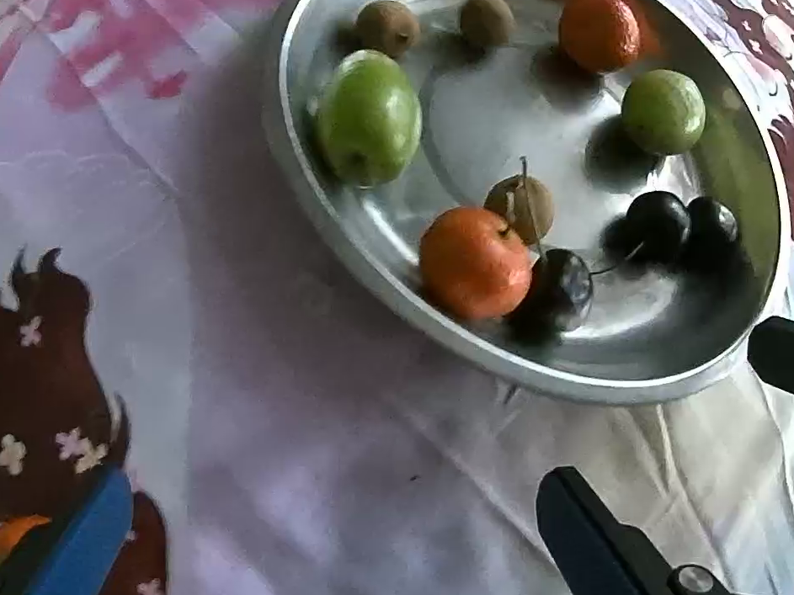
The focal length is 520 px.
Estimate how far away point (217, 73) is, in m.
0.193
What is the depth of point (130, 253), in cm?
17.4
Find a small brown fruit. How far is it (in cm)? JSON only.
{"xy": [386, 25], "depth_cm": 18.9}
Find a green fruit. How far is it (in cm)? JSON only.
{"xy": [368, 116], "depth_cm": 16.3}
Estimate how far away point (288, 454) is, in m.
0.164
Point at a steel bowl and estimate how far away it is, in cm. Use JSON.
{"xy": [658, 332], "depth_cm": 17.7}
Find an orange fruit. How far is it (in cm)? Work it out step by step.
Position in the image: (471, 257)
Edge pixels: (474, 207), (474, 319)
Apparent span = 319 − 207 = 112 px
True span ≈ 3.6 cm
Distance from the camera = focal length × true span ÷ apparent span = 520 × 3.6 ÷ 112 = 16.7 cm
